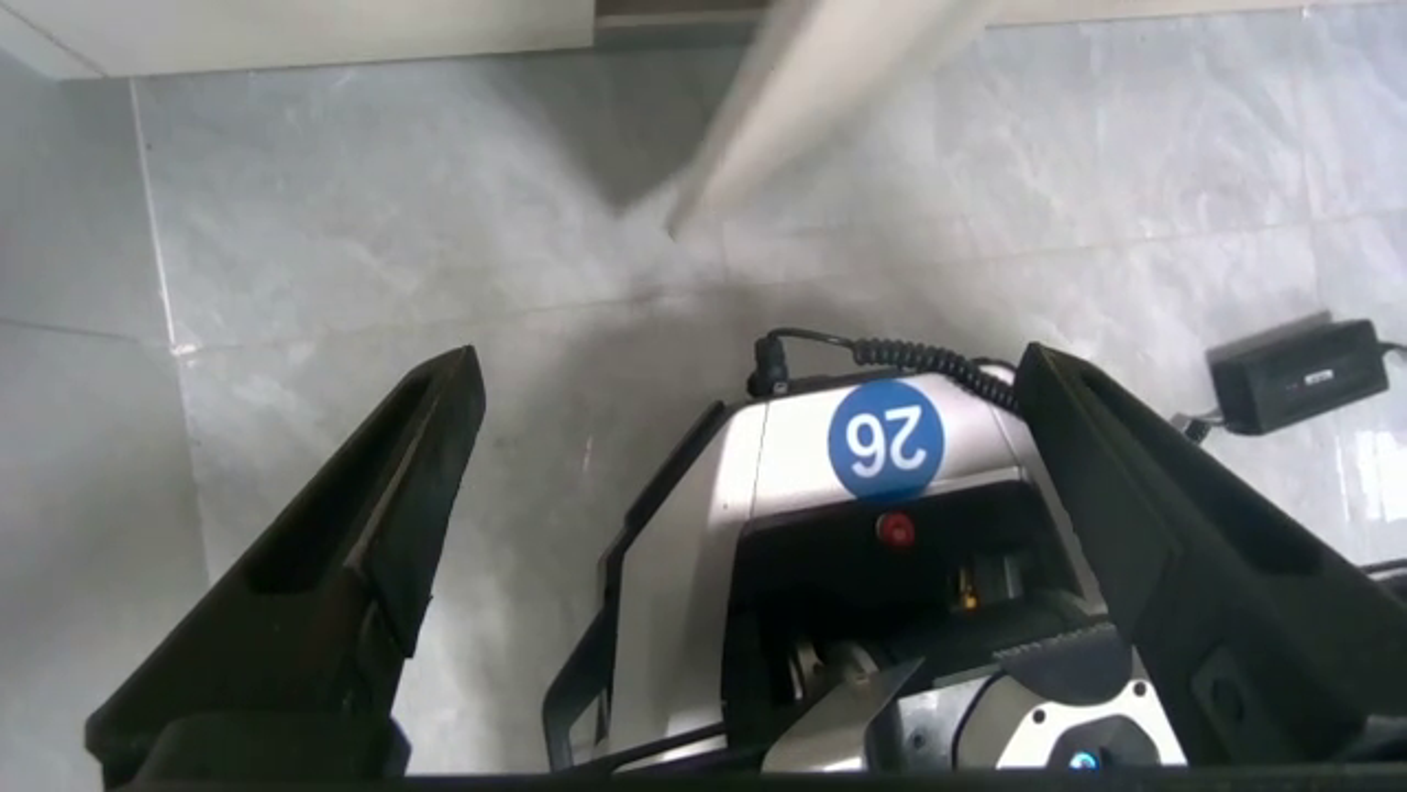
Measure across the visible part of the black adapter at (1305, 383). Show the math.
Actual size ≈ 10.9 cm
Endpoints: (1288, 332), (1316, 413)
Size in the image = √((1316 - 1288)² + (413 - 332)²) = 86 px
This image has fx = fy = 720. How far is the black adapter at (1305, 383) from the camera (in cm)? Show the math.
Depth = focal length · actual size / size in the image = 720 · 10.9 / 86 = 91.3 cm
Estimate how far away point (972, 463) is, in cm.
58.7
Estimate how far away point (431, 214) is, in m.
0.744
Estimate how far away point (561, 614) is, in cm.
78.4
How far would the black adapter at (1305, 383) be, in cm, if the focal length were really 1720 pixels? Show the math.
Depth = focal length · actual size / size in the image = 1720 · 10.9 / 86 = 218.0 cm
